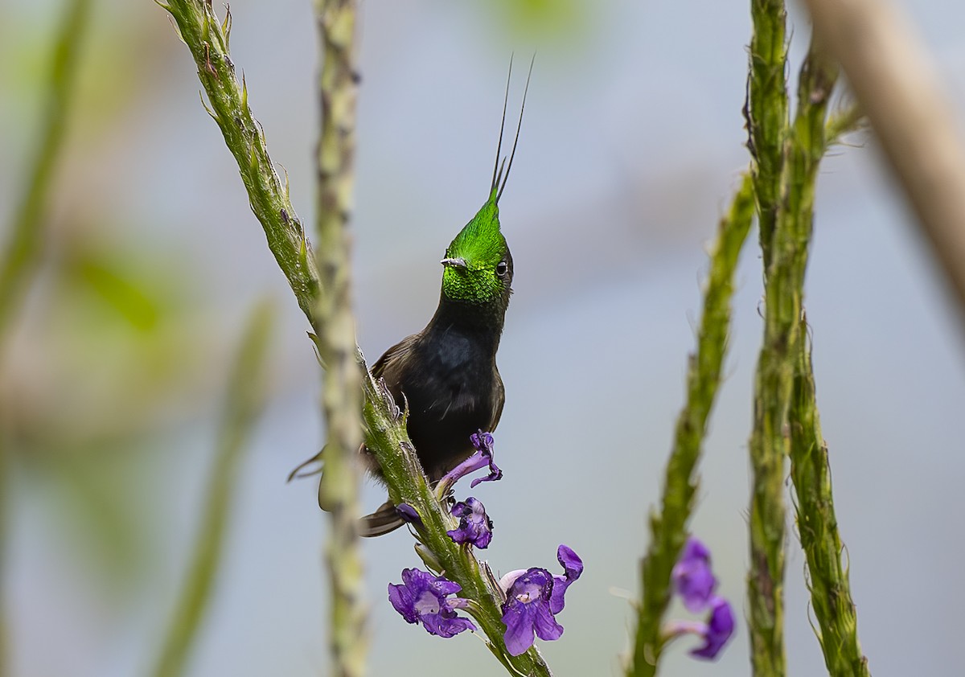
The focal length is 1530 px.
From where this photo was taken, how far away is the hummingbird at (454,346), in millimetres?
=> 245 millimetres
